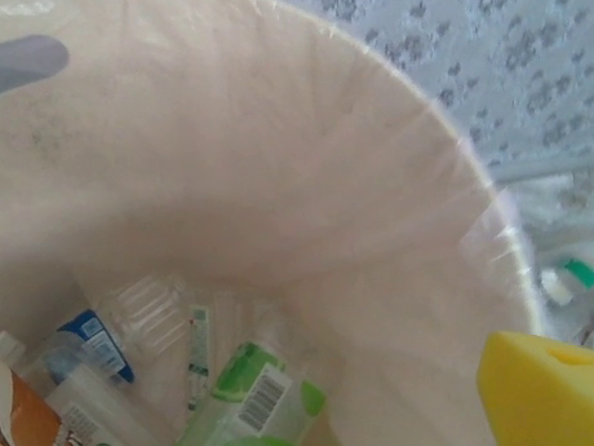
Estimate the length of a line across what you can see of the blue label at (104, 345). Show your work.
True size: about 5.7 cm
Edge pixels: (73, 318), (132, 370)
Apparent size = sqrt((132 - 73)^2 + (370 - 318)^2) = 79 px
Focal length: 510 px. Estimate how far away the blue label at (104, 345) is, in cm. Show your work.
Depth = focal length * true size / apparent size = 510 * 5.7 / 79 = 36.8 cm
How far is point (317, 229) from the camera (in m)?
0.277
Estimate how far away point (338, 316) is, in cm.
27.8
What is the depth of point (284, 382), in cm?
27.7
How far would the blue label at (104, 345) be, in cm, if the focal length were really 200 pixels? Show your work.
Depth = focal length * true size / apparent size = 200 * 5.7 / 79 = 14.4 cm
